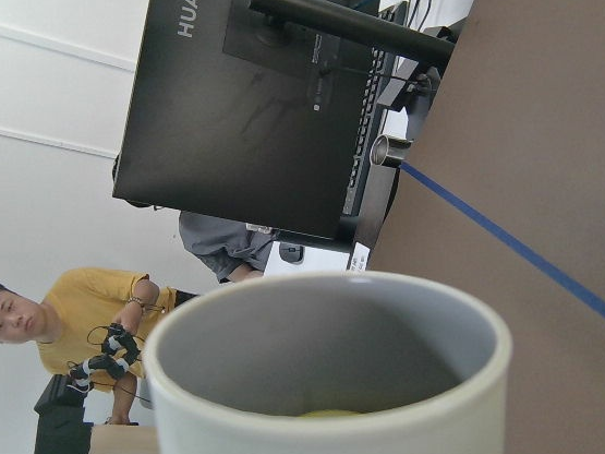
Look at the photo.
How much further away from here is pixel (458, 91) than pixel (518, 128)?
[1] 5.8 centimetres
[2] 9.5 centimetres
2
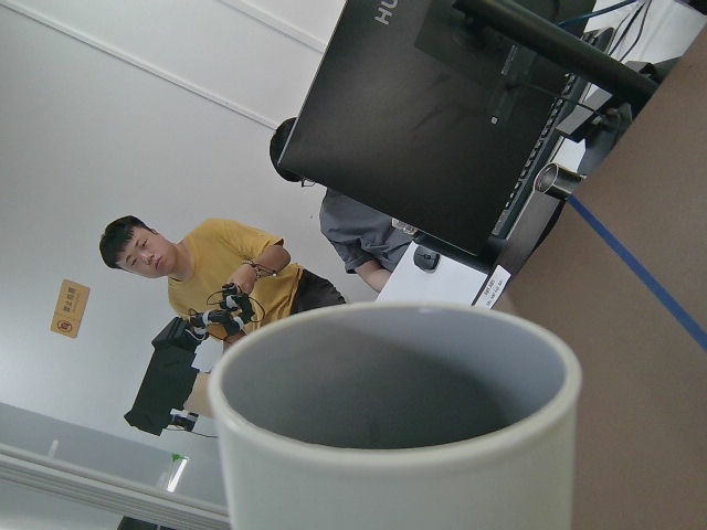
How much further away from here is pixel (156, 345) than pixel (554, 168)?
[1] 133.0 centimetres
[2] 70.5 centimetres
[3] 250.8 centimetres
2
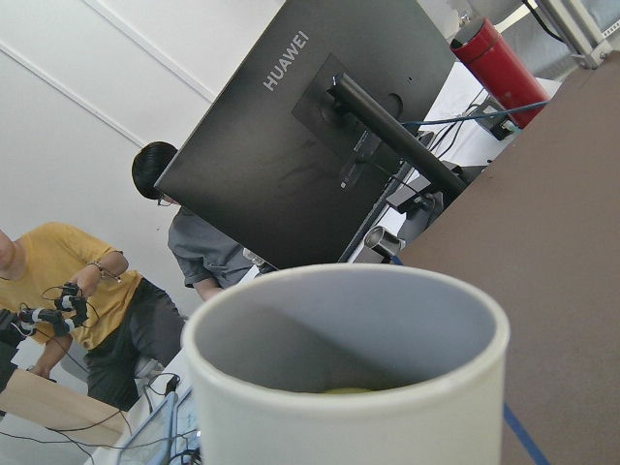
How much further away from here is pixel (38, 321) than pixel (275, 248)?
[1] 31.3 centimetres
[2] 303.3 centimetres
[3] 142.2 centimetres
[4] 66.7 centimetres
4
